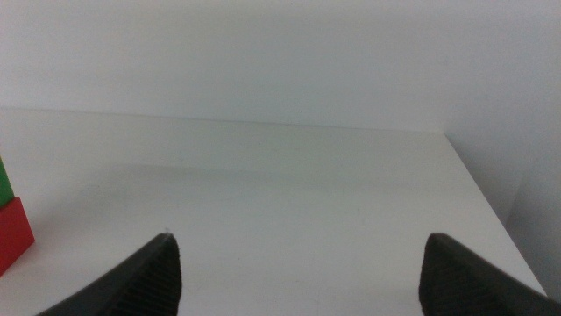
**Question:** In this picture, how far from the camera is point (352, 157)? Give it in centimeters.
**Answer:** Depth: 55.4 centimeters.

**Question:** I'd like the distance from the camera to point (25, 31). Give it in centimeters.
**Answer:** Maybe 62.0 centimeters.

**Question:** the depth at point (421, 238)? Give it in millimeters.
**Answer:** About 401 millimeters.

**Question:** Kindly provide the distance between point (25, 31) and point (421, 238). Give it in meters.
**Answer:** The distance is about 0.643 meters.

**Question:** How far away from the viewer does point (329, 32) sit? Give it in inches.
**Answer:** It's 22.7 inches away.

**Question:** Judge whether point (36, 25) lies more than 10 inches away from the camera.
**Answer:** yes

